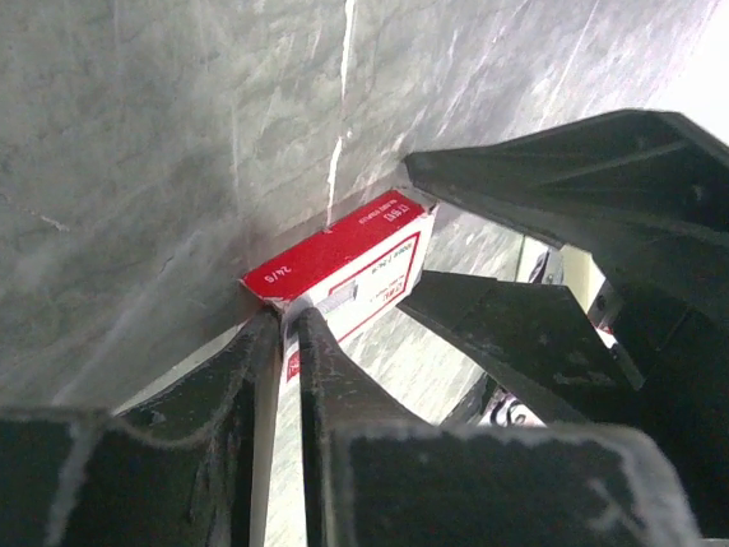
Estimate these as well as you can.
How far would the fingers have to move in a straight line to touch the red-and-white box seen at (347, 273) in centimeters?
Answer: ~2.0 cm
